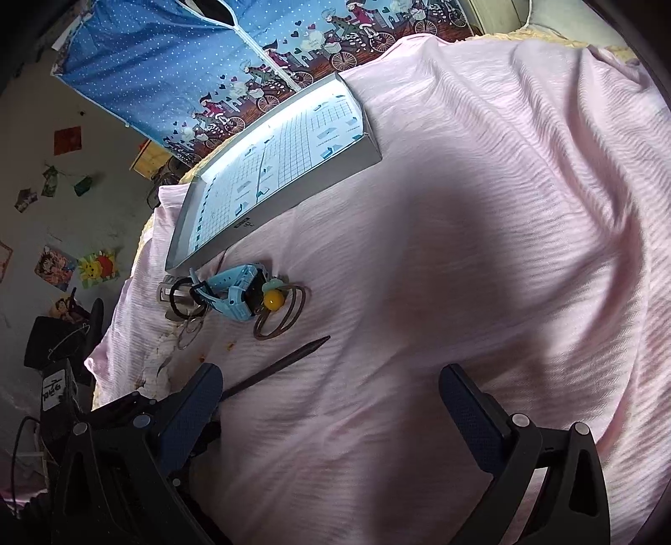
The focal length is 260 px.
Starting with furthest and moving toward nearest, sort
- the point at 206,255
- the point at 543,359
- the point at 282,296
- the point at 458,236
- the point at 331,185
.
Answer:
the point at 206,255, the point at 331,185, the point at 282,296, the point at 458,236, the point at 543,359

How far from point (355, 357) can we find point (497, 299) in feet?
0.290

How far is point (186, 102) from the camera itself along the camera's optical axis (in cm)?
76.6

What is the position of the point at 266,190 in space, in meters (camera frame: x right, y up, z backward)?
(-0.083, 0.131, -0.306)

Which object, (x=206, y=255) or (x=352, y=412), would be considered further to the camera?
(x=206, y=255)

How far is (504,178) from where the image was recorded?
0.138 metres

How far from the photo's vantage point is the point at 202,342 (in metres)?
0.230

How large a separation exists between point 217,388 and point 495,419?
10.7 centimetres

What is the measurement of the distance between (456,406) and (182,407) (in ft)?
0.336

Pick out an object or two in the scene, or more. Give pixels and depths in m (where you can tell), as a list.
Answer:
- grey wall (25,138)
- blue bicycle-print curtain (188,55)
- pink bedspread (482,209): 0.142 m

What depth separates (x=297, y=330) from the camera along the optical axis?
188 mm

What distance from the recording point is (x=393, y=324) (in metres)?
0.146

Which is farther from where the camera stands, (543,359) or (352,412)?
(352,412)

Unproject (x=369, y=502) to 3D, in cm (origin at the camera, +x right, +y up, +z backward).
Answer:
(2.1, -11.6, -10.6)

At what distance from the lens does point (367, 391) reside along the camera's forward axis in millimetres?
136

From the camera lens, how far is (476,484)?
8.2 cm

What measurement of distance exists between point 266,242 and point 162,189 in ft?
1.468

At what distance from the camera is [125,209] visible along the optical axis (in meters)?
1.675
